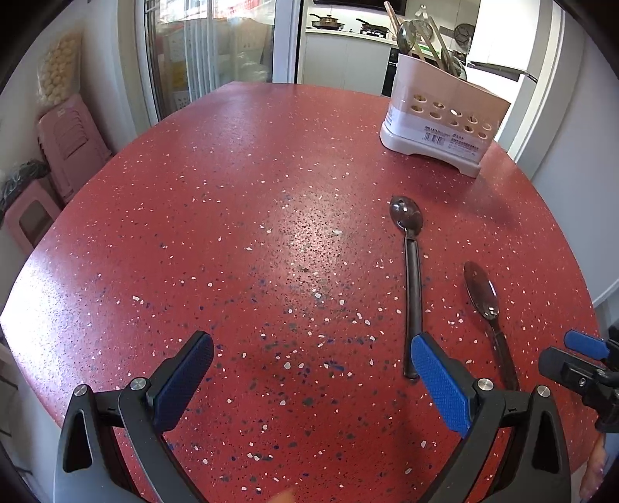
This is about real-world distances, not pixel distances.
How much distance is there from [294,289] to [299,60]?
67.8 centimetres

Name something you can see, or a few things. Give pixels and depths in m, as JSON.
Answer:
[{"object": "red table", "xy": [232, 232], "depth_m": 0.172}]

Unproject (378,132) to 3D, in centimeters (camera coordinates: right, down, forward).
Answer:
(9.8, -19.8, 30.9)

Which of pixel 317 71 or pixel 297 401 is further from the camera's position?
pixel 317 71

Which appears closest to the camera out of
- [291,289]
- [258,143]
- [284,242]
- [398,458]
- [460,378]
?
[460,378]

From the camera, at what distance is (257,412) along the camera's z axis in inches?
4.08

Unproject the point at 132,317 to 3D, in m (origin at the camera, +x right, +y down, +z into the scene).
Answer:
(-0.120, 0.035, 0.124)

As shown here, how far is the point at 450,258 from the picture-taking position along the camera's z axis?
6.86 inches

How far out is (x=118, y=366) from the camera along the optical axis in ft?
0.339

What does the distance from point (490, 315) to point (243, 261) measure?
0.594 feet

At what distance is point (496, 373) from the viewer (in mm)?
118

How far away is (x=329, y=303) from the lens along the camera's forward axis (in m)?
0.144

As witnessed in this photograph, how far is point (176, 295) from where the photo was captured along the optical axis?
0.452 feet

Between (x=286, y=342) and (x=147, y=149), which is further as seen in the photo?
(x=147, y=149)

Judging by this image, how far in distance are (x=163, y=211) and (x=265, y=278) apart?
0.407 feet

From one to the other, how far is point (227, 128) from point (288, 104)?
14.5 centimetres

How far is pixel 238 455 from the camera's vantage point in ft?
0.290

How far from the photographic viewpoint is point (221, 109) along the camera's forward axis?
343mm
